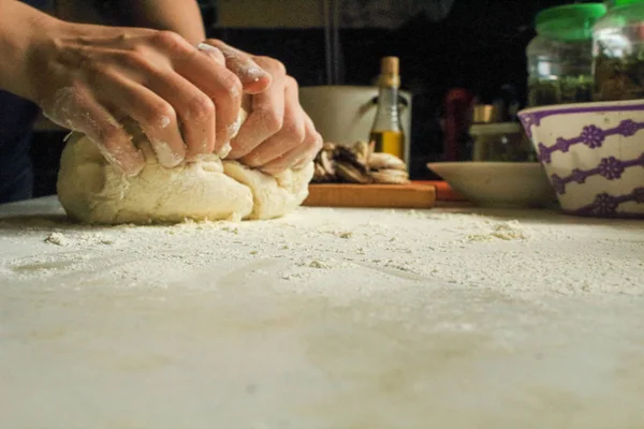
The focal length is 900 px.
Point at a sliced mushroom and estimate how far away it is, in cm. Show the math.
Pixel: (390, 176)
Opposite edges: (370, 175), (408, 177)
Apparent size = √((408 − 370)² + (177 − 175)²) = 38 px
Real size ≈ 5.1 cm
Distance from the camera = focal length × real size / apparent size = 900 × 5.1 / 38 = 120.8 cm
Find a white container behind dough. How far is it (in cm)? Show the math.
Pixel: (348, 112)
Opposite edges: (302, 105), (410, 119)
Apparent size = √((410 − 302)² + (119 − 105)²) = 109 px
Real size ≈ 17.6 cm
Distance from the camera = focal length × real size / apparent size = 900 × 17.6 / 109 = 145.3 cm
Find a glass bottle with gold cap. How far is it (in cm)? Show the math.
Pixel: (389, 112)
Opposite edges: (388, 57), (389, 152)
Apparent size = √((389 − 388)² + (152 − 57)²) = 95 px
Real size ≈ 14.7 cm
Distance from the camera = focal length × real size / apparent size = 900 × 14.7 / 95 = 139.3 cm
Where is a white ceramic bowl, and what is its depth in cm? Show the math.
Pixel: (498, 182)
Opposite edges: (427, 166), (553, 191)
Apparent size = √((553 − 427)² + (191 − 166)²) = 128 px
Real size ≈ 16.8 cm
Distance from the camera = focal length × real size / apparent size = 900 × 16.8 / 128 = 118.1 cm
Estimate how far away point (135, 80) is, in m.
0.872
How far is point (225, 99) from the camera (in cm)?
89.2
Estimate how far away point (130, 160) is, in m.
0.906
